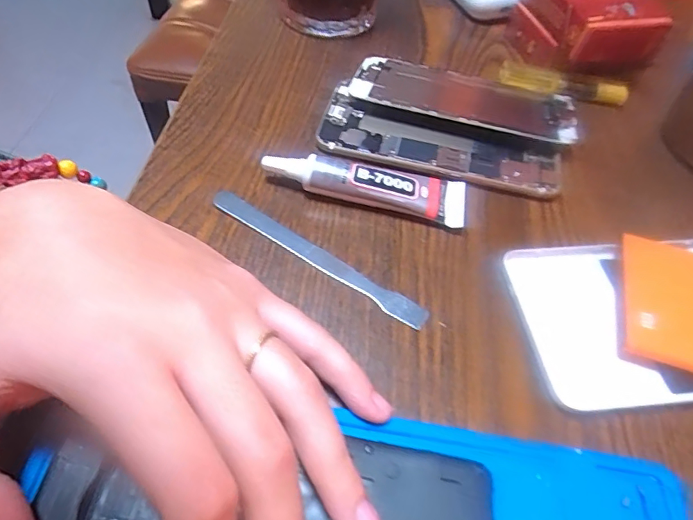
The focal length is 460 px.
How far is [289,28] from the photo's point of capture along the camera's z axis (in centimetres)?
33.9

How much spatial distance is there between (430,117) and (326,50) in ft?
0.351

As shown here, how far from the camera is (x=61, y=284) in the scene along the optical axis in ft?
0.462

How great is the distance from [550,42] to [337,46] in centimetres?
14.4

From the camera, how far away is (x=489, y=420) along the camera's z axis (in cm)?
18.2

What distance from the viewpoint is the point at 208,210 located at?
0.230m

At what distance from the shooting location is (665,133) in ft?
0.941

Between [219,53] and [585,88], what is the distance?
243 mm

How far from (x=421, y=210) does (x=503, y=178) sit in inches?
2.24

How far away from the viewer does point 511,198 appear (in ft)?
0.827

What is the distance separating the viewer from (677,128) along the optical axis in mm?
282

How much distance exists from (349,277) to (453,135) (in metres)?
0.120

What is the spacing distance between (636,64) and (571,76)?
55mm

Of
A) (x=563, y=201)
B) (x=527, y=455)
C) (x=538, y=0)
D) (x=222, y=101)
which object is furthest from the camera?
(x=538, y=0)

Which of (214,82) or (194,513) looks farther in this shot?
(214,82)

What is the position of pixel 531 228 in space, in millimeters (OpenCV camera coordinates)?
(97, -16, 246)

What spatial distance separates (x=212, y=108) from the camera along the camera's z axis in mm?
277

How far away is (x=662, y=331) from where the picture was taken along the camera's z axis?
0.201 meters

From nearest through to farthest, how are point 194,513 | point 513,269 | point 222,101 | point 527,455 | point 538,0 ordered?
point 194,513 < point 527,455 < point 513,269 < point 222,101 < point 538,0

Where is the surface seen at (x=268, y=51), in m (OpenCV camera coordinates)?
(-0.055, -0.145, 0.318)

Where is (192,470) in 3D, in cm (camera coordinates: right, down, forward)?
(-3.9, 5.3, 11.5)

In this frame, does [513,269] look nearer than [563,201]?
Yes

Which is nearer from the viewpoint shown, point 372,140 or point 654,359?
point 654,359
